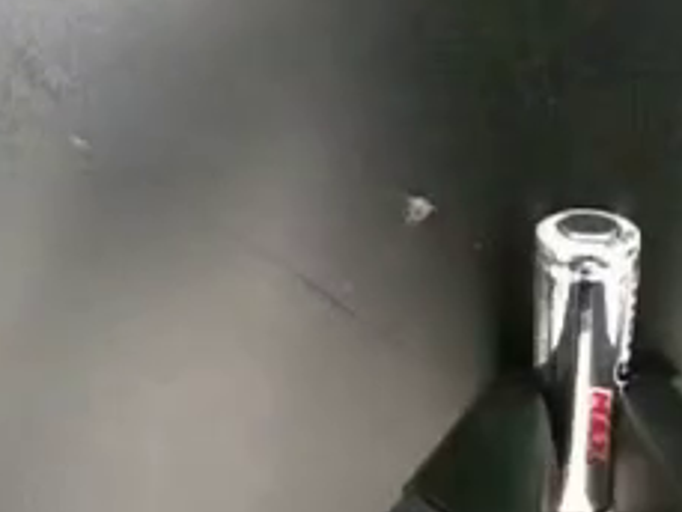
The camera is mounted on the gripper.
Point [454, 171] from the whitish-silver battery seen at [585, 302], distance (cm)? Format: JSON Answer: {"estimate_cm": 1.8}
Estimate the distance from the camera to the whitish-silver battery seen at [585, 302]. Give it in cm. Format: JSON Answer: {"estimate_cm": 9.1}
Where along the depth axis is point [543, 221], counting from the camera (cm)? Format: JSON Answer: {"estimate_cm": 9.3}
How far is point [376, 126] from where the picture was taken (cm)? Format: JSON Answer: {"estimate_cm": 9.1}
